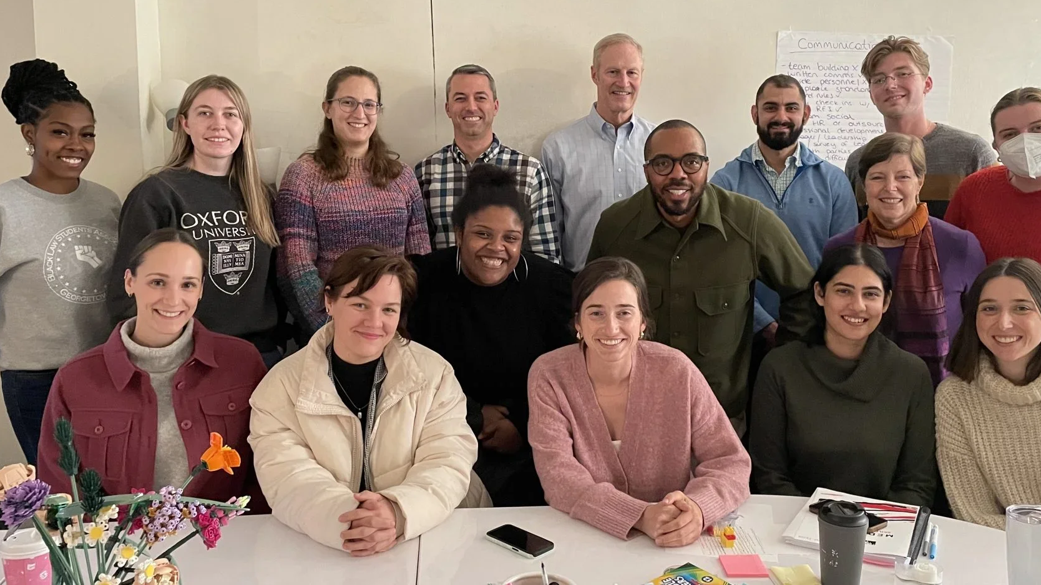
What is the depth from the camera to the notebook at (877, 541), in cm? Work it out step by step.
Opposite edges: (796, 513), (910, 541)
Real size parallel to the image plane: about 24.5 cm
Size in the image = sqrt((910 - 796)^2 + (541 - 513)^2) = 117 px
Focal length: about 840 px
Depth = focal length * real size / size in the image = 840 * 24.5 / 117 = 175.9 cm
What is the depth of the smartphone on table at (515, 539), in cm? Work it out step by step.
Opposite edges: (492, 529), (548, 553)
Real size parallel to the image plane: about 12.6 cm
Size in the image = sqrt((548 - 492)^2 + (553 - 529)^2) = 61 px
Depth = focal length * real size / size in the image = 840 * 12.6 / 61 = 173.5 cm
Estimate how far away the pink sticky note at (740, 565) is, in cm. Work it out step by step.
Opposite edges: (720, 565), (766, 566)
Real size parallel to the image plane: about 9.0 cm
Size in the image = sqrt((766 - 720)^2 + (566 - 565)^2) = 46 px
Depth = focal length * real size / size in the image = 840 * 9.0 / 46 = 164.3 cm
